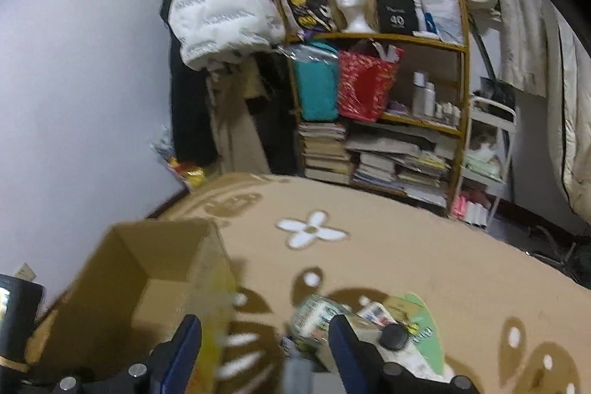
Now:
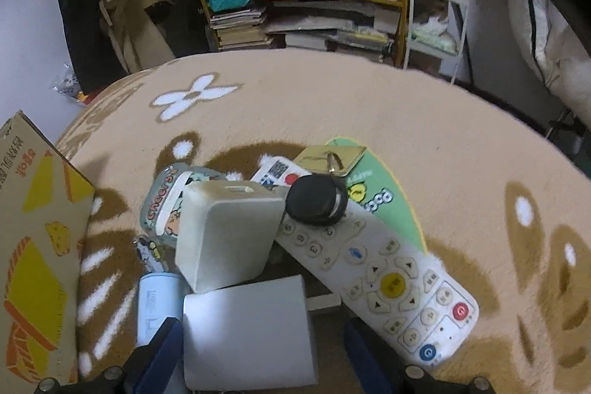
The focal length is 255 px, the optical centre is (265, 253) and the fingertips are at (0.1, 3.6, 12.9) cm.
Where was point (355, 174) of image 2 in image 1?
[414, 318]
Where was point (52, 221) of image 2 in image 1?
[219, 306]
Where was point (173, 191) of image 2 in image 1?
[315, 312]
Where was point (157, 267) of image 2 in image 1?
[296, 354]
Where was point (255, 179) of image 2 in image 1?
[362, 315]
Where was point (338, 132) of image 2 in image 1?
[408, 289]
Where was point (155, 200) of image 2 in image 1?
[303, 315]
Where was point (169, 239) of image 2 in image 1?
[313, 342]
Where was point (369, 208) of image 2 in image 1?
[417, 338]
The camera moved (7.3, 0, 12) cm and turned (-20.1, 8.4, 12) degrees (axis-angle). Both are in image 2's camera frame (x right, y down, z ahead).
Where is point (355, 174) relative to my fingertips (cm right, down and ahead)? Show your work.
Same point in image 1: (414, 318)
Lens distortion: too large to triangulate
Estimated depth ≈ 14.5 cm
Right of the camera ≈ 5.5 cm
Down from the camera ≈ -4.9 cm
From the fingertips = (right, down, depth) - fingertips = (5.5, -4.9, 14.5) - (0.1, 3.6, 12.9) = (5.4, -8.5, 1.6) cm
Is that point where the fingertips would close? no
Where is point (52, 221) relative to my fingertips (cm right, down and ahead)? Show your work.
Same point in image 1: (219, 306)
Lens distortion: too large to triangulate
Estimated depth ≈ 13.5 cm
Right of the camera ≈ -15.4 cm
Down from the camera ≈ -2.3 cm
From the fingertips = (right, down, depth) - fingertips = (-15.4, -2.3, 13.5) - (0.1, 3.6, 12.9) = (-15.5, -5.9, 0.6) cm
Is that point where the fingertips would close? no
